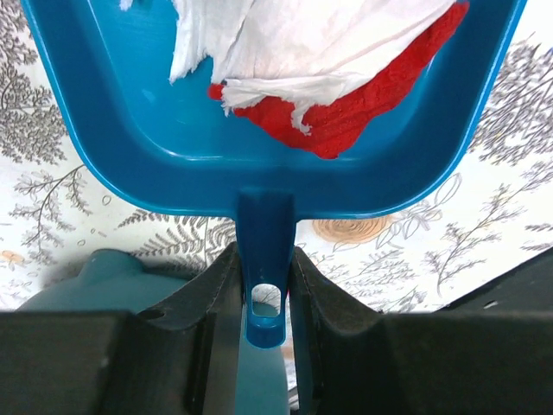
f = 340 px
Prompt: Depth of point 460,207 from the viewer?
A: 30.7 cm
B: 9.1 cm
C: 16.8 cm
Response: C: 16.8 cm

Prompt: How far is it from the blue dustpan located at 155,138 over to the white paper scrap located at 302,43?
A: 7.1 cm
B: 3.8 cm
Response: A: 7.1 cm

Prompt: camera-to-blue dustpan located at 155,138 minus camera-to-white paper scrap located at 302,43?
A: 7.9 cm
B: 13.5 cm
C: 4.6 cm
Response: C: 4.6 cm

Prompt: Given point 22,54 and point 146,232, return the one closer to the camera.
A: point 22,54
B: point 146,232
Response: A: point 22,54

